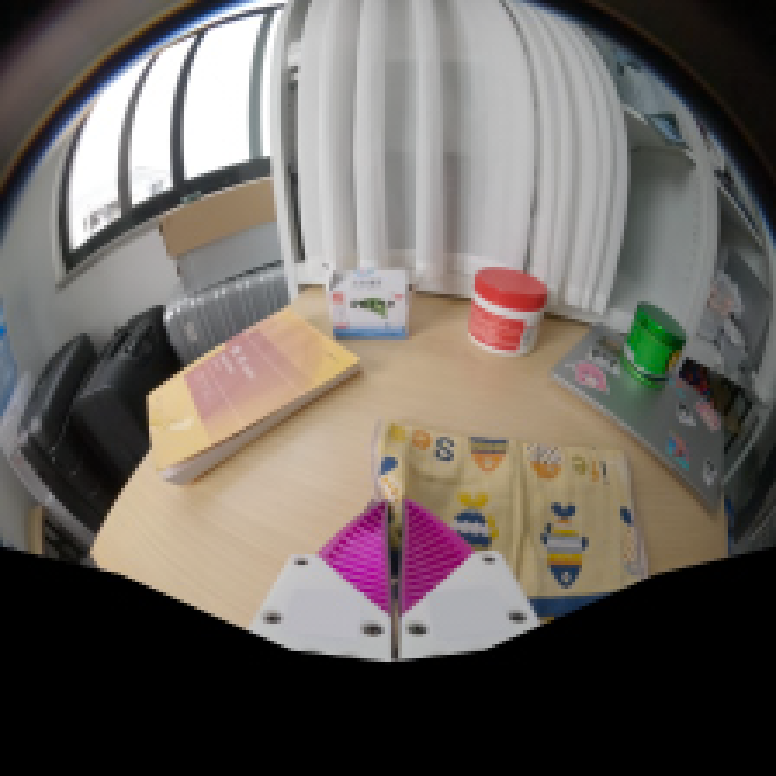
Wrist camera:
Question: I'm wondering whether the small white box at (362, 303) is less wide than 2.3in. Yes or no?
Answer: No

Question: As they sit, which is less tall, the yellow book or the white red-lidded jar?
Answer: It's the yellow book.

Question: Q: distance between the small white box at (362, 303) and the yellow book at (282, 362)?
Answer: I get 4.9in.

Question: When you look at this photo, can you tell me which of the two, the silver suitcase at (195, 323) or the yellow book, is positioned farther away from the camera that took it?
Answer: Farther: the silver suitcase

